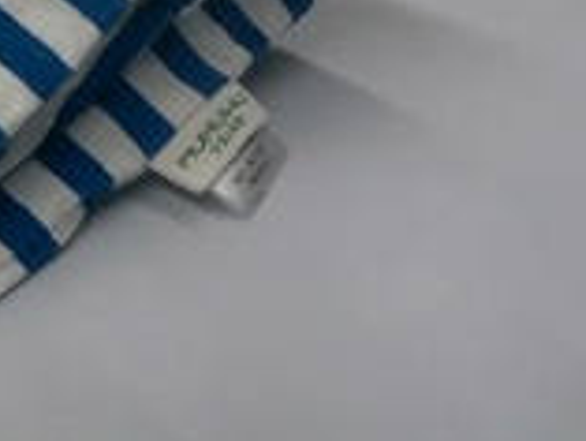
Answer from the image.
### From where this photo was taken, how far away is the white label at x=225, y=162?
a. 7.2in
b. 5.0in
a

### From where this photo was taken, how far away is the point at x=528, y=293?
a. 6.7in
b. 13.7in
a

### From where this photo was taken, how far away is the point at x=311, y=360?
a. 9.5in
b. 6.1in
b

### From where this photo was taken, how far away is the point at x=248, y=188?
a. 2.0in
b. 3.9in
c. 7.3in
c

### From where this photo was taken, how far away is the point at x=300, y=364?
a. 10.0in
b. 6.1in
b

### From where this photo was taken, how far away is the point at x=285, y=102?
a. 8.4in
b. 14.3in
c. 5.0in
a

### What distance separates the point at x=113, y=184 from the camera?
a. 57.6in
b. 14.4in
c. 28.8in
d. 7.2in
d

